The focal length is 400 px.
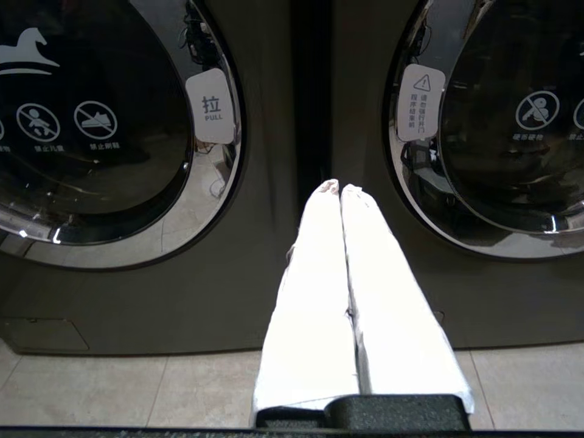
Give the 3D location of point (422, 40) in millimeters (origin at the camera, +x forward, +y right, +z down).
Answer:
(456, 151, -206)

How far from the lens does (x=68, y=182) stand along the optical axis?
606mm

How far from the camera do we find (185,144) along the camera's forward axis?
55.9 cm

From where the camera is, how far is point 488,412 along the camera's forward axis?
2.482 ft

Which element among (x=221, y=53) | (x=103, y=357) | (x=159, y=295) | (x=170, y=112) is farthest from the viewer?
(x=103, y=357)

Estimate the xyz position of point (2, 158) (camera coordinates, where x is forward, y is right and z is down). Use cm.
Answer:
(58.3, -41.8, -8.7)

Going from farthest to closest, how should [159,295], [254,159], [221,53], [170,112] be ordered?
[159,295]
[254,159]
[170,112]
[221,53]

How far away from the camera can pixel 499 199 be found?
60.1cm

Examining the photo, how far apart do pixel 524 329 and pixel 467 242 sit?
321 millimetres

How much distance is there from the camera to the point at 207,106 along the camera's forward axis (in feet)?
1.703

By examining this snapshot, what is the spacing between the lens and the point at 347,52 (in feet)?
1.591

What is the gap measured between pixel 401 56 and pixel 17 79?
1.567ft

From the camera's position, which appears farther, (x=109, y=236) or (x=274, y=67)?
(x=109, y=236)

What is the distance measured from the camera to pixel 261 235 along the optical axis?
66.4cm

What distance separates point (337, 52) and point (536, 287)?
567 millimetres

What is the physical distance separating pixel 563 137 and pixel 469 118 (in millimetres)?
143

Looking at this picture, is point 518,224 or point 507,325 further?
point 507,325

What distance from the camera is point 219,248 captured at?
681mm

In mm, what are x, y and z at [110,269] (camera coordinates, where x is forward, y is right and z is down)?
(704, -318, 89)

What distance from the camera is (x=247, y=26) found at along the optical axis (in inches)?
18.28

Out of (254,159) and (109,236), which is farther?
(109,236)

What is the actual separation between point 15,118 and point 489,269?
0.767 m

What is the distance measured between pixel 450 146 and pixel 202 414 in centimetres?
67.7
